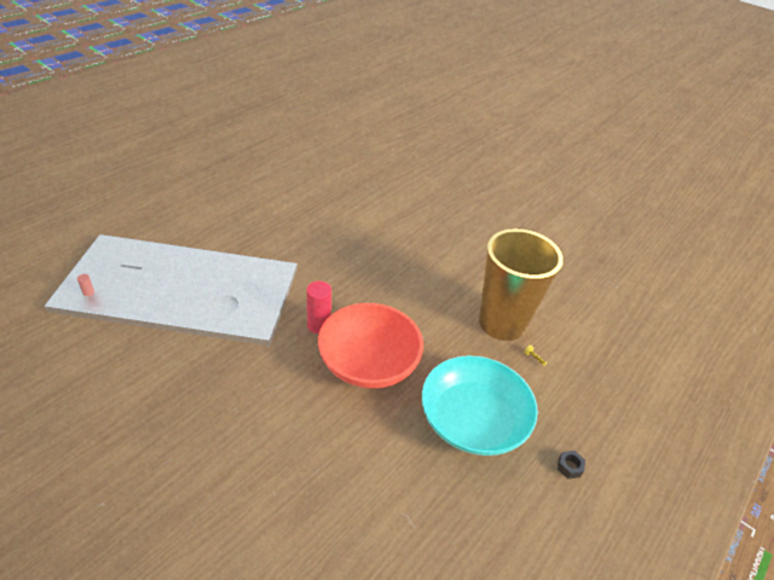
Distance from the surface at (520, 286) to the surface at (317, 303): 0.18 meters
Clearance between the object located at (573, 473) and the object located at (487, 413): 0.03 meters
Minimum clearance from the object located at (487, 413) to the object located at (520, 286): 0.05 meters
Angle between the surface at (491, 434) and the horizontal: 0°
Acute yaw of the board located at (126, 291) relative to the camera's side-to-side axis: 7°
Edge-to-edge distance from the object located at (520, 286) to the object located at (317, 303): 0.14 meters
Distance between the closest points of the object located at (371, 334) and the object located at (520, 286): 0.07 meters
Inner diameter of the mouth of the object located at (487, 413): 0.09 meters
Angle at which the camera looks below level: 44°
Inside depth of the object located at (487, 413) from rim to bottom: 0.02 meters
